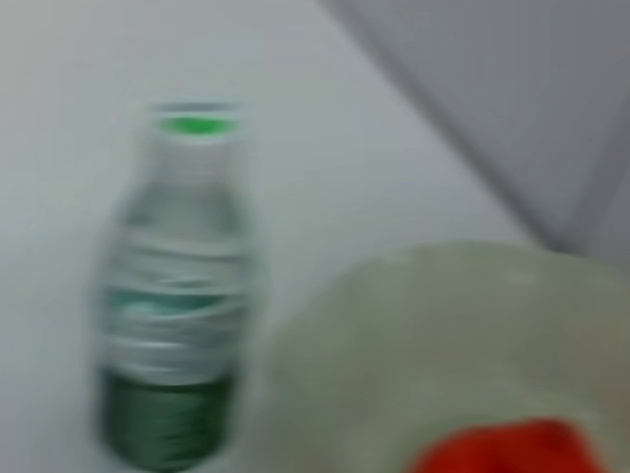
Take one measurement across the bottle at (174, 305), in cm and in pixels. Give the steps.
Real size ≈ 5.2 cm
Edge pixels: (101, 301), (250, 311)
Size in pixels = √((250 - 101)² + (311 - 301)²) = 149 px
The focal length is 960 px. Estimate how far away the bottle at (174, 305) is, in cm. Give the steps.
Distance = focal length · real size / size in pixels = 960 · 5.2 / 149 = 33.5 cm
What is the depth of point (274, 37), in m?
0.690
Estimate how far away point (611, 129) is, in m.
0.488
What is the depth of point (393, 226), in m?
0.546
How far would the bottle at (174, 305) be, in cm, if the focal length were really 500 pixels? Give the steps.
Distance = focal length · real size / size in pixels = 500 · 5.2 / 149 = 17.4 cm
